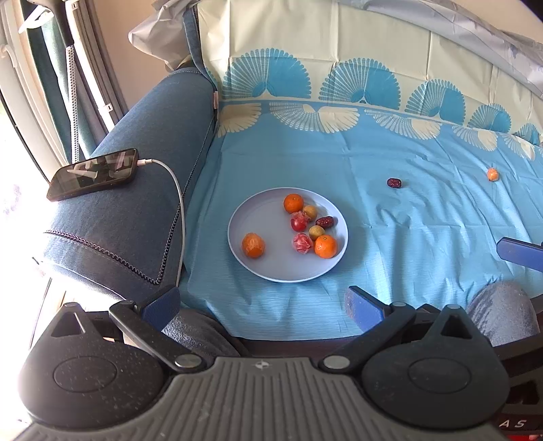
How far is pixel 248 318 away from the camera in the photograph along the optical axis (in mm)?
349

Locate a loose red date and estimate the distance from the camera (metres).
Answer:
[394, 183], 0.494 metres

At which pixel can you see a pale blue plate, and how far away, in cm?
(257, 265), 39.6 cm

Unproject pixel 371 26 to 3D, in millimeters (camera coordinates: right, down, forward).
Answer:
(317, -596, 523)

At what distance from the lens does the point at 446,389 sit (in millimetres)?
40

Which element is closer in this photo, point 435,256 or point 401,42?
point 435,256

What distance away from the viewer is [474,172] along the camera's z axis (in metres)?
0.521

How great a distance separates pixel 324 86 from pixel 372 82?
0.516 ft

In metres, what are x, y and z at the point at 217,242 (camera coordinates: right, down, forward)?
(-0.079, 0.027, 0.418)

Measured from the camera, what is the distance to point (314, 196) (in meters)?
0.467

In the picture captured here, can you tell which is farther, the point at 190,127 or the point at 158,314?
the point at 190,127

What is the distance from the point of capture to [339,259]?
374mm

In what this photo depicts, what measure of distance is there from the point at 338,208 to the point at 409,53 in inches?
24.00

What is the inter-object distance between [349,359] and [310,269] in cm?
33.1

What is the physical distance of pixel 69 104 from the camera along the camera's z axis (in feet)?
1.704

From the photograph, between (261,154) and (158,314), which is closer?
(158,314)

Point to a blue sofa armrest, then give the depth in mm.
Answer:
(142, 189), 339 mm

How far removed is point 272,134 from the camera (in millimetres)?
650

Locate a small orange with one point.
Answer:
[492, 174]

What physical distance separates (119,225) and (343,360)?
318mm

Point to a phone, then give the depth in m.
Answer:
(93, 173), 0.317 m

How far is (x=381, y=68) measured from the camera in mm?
608
